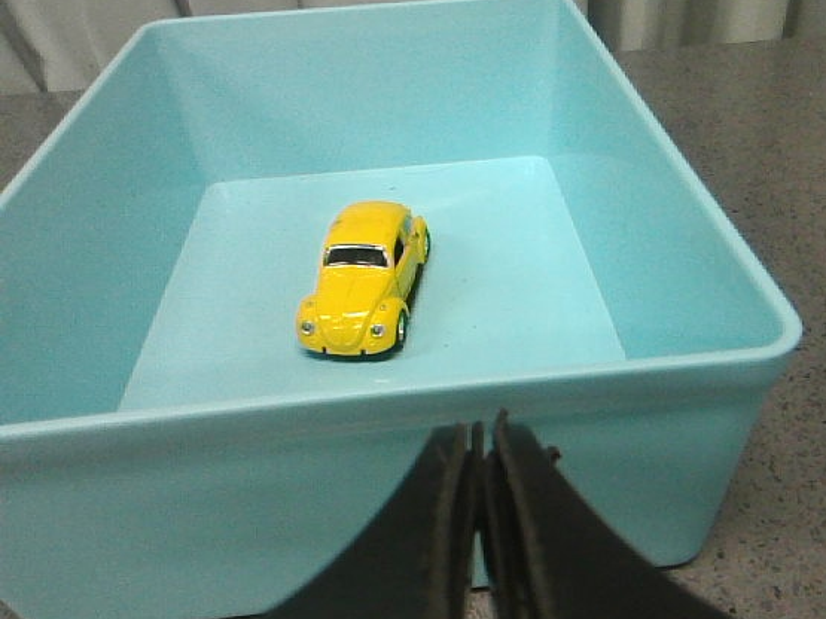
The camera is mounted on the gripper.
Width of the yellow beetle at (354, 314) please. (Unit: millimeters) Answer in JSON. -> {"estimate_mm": 43}
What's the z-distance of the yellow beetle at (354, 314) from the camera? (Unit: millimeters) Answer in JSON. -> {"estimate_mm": 319}
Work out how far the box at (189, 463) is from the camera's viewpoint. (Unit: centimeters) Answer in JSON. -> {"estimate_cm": 18.0}
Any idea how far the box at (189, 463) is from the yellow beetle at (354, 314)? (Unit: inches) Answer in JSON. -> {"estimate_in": 5.7}
